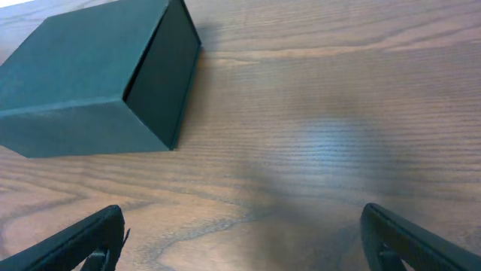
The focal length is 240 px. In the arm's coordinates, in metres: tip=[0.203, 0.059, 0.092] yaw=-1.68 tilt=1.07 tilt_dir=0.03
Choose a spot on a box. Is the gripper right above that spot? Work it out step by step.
Box: at (98, 74)
Where the gripper would land: (273, 263)
Offset right in the image ~ -0.132 m
Offset up in the image ~ 0.139 m
Image right, in the arm's axes = (cos(yaw), sin(yaw)) = (cos(-1.68), sin(-1.68)) = (-0.109, -0.994)
Image up, in the arm's axes = (-sin(yaw), cos(yaw)) = (0.994, -0.109)
Move = offset right * image right + offset up * image up = -0.132 * (-0.109, -0.994) + 0.139 * (0.994, -0.109) = (0.153, 0.116) m
New position = tip + move = (0.203, 0.059) + (0.153, 0.116) = (0.356, 0.175) m
Length of the move = sqrt(0.153**2 + 0.116**2) = 0.192 m
Lined up (within 0.02 m)? 0.192 >= 0.02, so no
